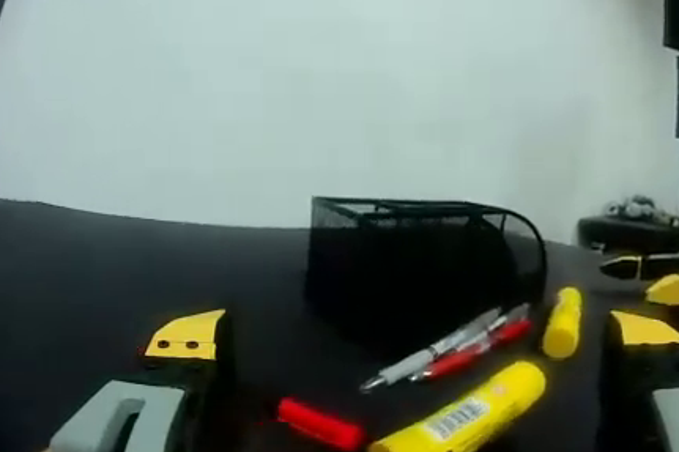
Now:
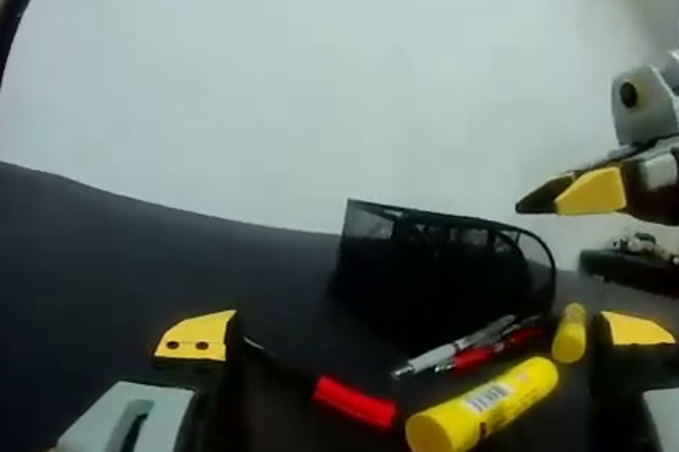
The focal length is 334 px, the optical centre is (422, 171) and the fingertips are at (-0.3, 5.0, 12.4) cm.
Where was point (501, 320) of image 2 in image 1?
[484, 316]
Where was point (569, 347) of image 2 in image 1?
[561, 341]
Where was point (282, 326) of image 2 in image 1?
[250, 340]
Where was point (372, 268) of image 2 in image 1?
[342, 269]
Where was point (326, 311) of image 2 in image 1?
[295, 318]
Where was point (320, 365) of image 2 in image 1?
[284, 384]
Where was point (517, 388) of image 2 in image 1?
[493, 404]
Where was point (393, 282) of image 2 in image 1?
[361, 285]
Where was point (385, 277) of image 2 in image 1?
[352, 280]
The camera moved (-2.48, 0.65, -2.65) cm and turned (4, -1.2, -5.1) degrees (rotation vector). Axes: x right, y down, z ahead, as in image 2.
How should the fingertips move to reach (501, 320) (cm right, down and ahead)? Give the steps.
In image 1: (484, 316)
Lens distortion: too large to triangulate
Depth by eye ~ 26.7 cm
Right of the camera ~ 6.9 cm
Down from the camera ~ 13.1 cm
Offset = (right, down, depth) - fingertips = (6.9, 13.1, 26.7) - (-0.3, 5.0, 12.4) = (7.2, 8.1, 14.3) cm
If I closed now, would that point be between the fingertips? no
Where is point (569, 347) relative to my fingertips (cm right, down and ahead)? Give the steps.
In image 1: (561, 341)
Lens distortion: too large to triangulate
Depth by eye ~ 22.9 cm
Right of the camera ~ 12.1 cm
Down from the camera ~ 14.5 cm
Offset = (right, down, depth) - fingertips = (12.1, 14.5, 22.9) - (-0.3, 5.0, 12.4) = (12.4, 9.5, 10.5) cm
If I closed now, would that point be between the fingertips? no
